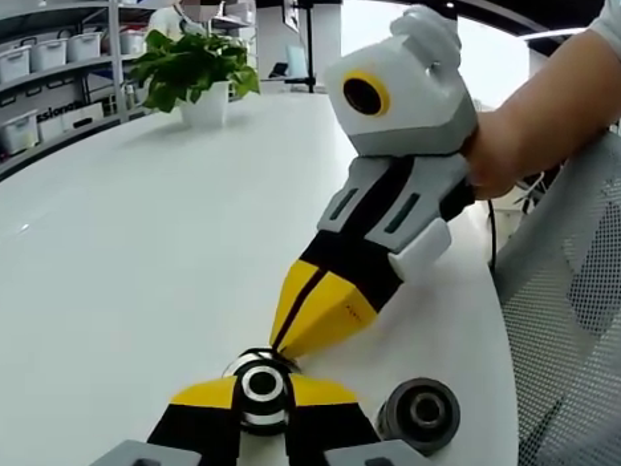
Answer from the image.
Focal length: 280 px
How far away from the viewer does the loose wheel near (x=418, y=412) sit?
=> about 106 mm
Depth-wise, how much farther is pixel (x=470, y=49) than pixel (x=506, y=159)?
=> about 3691 mm
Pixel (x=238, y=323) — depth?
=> about 171 mm
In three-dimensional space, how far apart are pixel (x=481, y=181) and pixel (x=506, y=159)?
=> about 24 mm
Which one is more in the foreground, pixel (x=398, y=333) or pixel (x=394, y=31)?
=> pixel (x=394, y=31)
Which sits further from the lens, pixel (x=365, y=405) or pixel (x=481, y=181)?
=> pixel (x=481, y=181)
